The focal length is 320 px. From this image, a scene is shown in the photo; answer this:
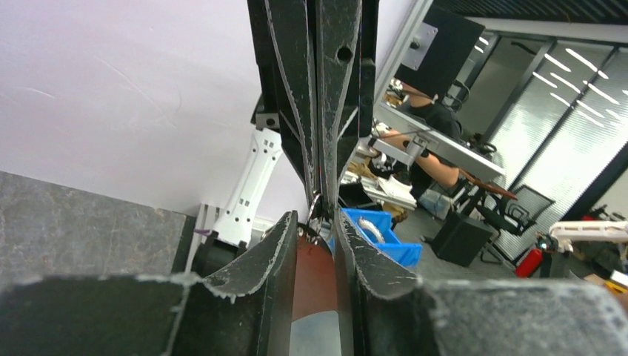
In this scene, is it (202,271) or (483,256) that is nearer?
(202,271)

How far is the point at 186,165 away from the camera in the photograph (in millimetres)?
764

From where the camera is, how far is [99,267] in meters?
0.54

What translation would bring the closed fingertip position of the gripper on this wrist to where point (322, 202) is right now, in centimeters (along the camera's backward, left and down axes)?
(-0.3, -0.3, -0.7)

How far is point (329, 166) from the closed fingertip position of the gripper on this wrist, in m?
0.03

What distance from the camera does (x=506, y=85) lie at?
4392 millimetres

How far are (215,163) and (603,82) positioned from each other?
4.59m

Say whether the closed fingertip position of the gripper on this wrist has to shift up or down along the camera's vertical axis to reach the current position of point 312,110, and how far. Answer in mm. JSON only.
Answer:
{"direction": "up", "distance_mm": 52}

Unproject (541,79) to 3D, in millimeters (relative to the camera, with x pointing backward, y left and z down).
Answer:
(-4086, -2872, -1278)

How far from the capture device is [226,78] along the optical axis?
0.69 metres

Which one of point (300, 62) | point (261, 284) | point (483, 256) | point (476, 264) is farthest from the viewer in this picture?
point (483, 256)

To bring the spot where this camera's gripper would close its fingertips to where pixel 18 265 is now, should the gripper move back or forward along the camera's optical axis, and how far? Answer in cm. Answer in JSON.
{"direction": "forward", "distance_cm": 33.8}

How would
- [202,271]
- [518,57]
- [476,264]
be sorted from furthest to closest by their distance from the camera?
[518,57]
[476,264]
[202,271]

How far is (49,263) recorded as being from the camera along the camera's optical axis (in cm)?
51.0

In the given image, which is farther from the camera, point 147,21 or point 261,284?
point 147,21

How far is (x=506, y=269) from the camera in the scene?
361.2 cm

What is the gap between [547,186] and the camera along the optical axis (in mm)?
3687

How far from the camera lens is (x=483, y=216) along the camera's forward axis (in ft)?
11.75

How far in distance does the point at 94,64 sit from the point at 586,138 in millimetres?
4515

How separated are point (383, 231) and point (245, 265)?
936 mm

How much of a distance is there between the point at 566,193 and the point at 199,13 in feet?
13.72

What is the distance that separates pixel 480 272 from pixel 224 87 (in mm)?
3325

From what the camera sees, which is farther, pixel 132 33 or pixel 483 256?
pixel 483 256

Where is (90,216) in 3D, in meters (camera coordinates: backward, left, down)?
(-0.633, 0.456, 0.075)

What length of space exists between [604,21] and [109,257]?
15.953ft

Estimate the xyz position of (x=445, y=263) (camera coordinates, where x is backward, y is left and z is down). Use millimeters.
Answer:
(-3052, -1210, 812)

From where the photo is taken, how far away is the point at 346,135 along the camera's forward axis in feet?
0.67
